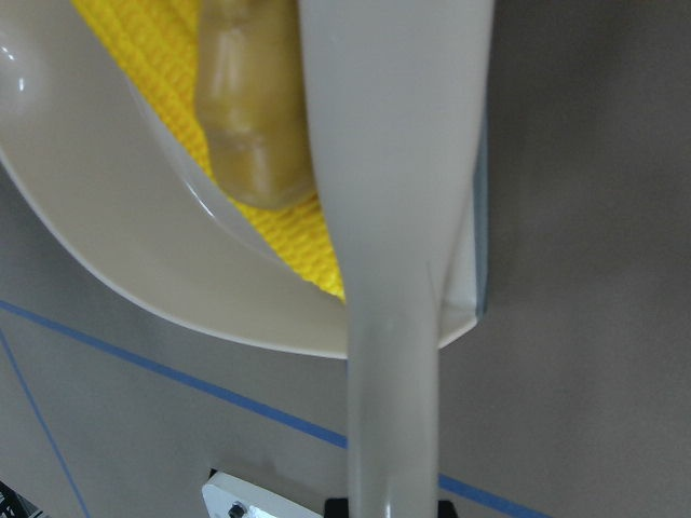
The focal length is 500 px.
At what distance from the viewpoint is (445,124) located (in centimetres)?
11.1

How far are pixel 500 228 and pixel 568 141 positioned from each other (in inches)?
1.47

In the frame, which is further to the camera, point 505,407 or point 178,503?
point 178,503

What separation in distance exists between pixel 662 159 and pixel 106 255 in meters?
0.204

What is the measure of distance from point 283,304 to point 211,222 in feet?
0.193

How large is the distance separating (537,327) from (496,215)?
0.047 metres

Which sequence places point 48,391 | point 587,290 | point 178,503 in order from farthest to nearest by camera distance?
point 48,391
point 178,503
point 587,290

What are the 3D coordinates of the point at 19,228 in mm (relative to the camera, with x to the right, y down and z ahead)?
(-236, -21, 359)

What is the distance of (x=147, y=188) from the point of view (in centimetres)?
23.1

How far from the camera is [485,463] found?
0.763ft

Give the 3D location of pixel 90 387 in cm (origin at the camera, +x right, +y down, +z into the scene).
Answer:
(-21.9, 11.1, 42.5)

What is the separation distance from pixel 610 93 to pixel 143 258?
188 millimetres

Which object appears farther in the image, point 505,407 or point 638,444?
point 505,407

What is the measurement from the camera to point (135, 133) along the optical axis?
0.230 meters

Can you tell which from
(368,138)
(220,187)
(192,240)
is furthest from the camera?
(192,240)

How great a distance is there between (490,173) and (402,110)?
0.073 metres

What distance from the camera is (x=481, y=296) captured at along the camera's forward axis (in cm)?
19.2

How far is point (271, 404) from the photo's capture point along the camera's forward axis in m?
0.299

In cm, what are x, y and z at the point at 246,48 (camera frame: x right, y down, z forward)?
(-2.5, -5.2, 12.5)

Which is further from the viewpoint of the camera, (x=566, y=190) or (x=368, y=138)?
(x=566, y=190)

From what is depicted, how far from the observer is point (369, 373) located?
0.119 metres

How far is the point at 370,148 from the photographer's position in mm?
110

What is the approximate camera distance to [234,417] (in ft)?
1.071
